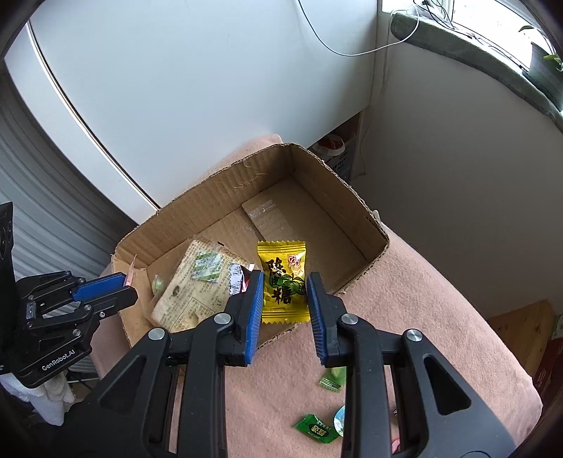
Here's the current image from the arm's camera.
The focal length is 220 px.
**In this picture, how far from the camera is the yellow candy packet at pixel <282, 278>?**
11.6 cm

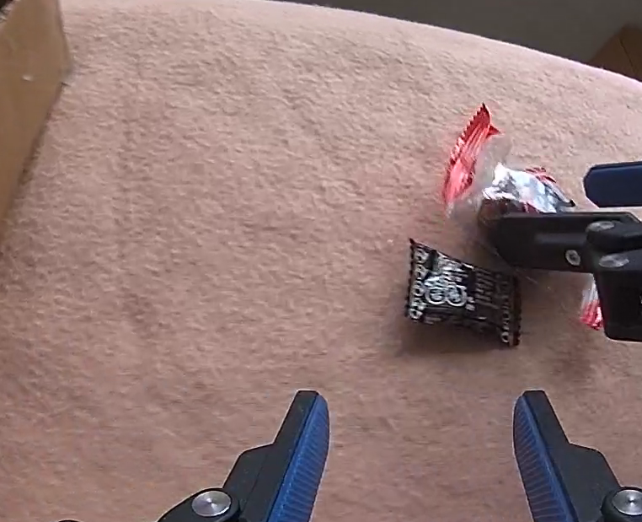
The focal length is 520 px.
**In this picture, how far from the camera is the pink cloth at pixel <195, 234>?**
17.1 cm

